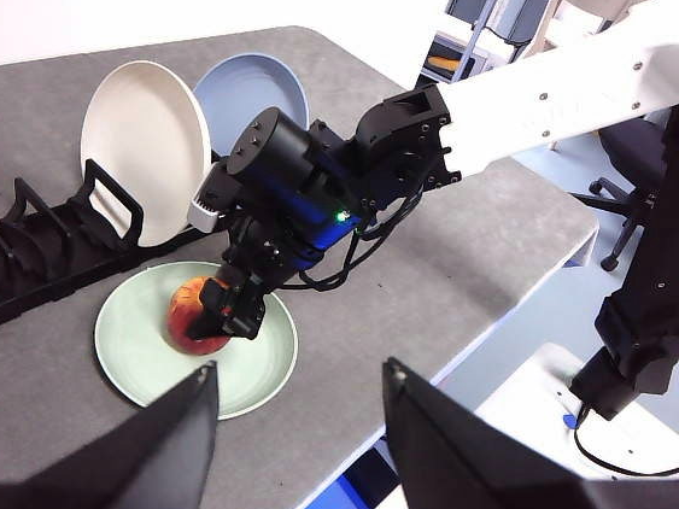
- Camera stays still; the apple at column 187, row 308 moves. Right or left to be horizontally centred?
- right
- In the camera view, which horizontal direction from the plate at column 141, row 363 is the gripper in?
- right
- Will moving the gripper forward by 30 in overshoot the plate at column 141, row 363 at the fingertips?
- yes
